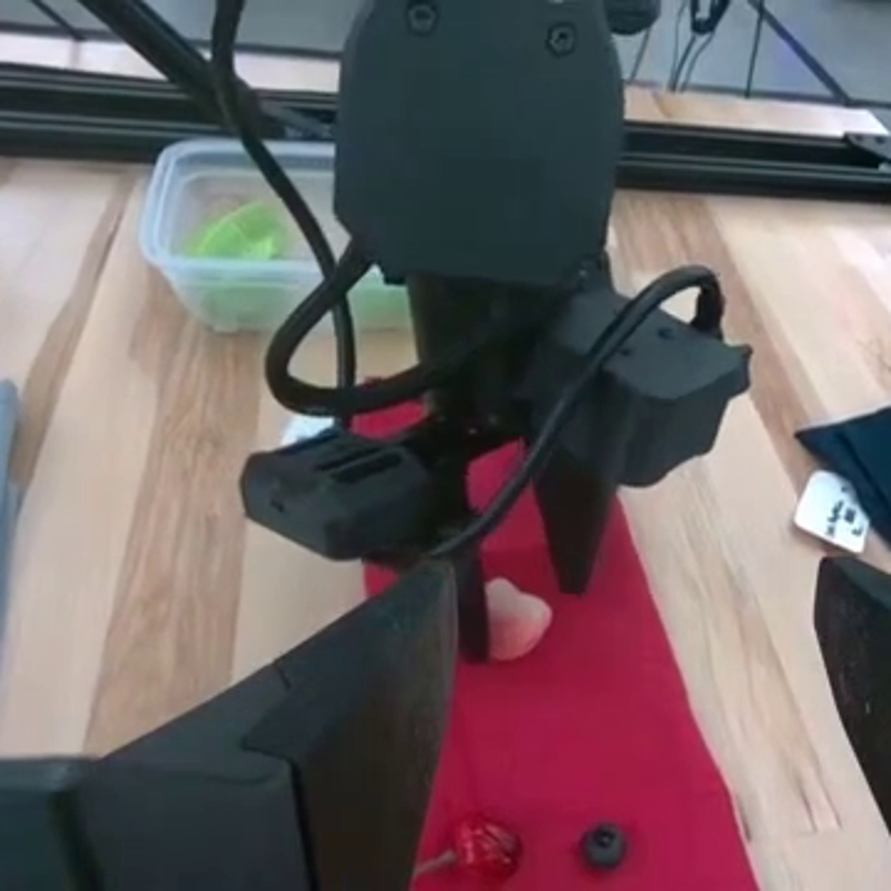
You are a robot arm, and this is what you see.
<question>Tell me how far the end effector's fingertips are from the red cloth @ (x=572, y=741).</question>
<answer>8.1 in</answer>
